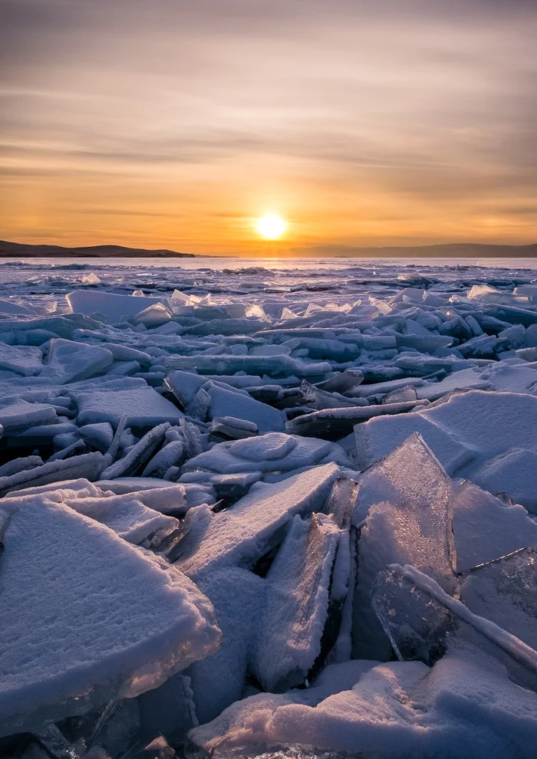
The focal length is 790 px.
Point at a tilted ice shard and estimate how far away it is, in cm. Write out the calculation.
Location: (402, 530)
Opposite edges: (370, 656), (420, 437)
Span in pixels = sqrt((420 - 370)**2 + (656 - 437)**2) = 225 px
Physical span ~ 65.0 cm
Distance = focal length * physical span / span in pixels = 790 * 65.0 / 225 = 228.2 cm
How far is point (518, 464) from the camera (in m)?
2.898
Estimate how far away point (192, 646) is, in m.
1.842
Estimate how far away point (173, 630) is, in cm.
183.3
